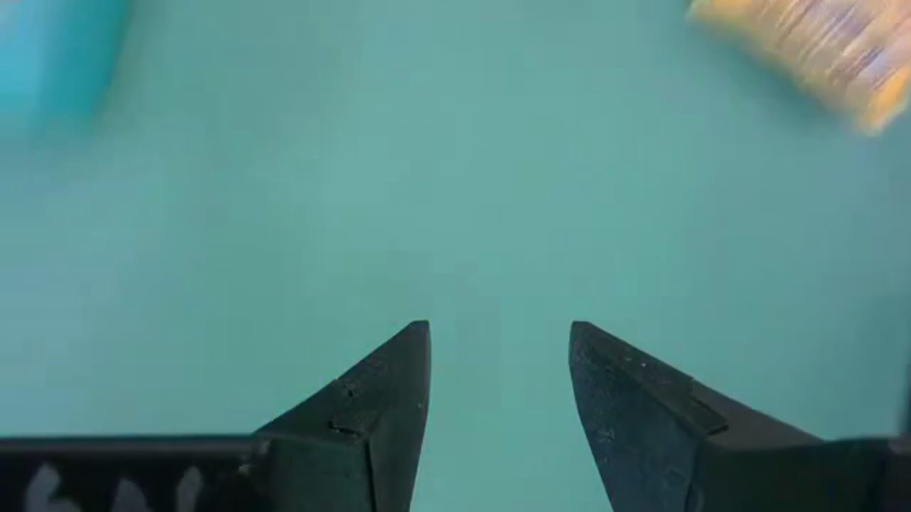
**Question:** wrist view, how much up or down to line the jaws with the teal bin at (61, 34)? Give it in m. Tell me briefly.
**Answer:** Approximately 0.076 m up.

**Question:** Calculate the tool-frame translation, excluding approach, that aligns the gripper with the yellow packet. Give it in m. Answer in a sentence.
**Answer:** Correction is 0.208 m to the right and 0.085 m up.

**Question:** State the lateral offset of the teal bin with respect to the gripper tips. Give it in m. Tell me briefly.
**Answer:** Roughly 0.159 m to the left.

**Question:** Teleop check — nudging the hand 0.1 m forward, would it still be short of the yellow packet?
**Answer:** yes

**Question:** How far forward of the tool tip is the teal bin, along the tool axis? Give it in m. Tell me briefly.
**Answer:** Roughly 0.092 m ahead of the tips.

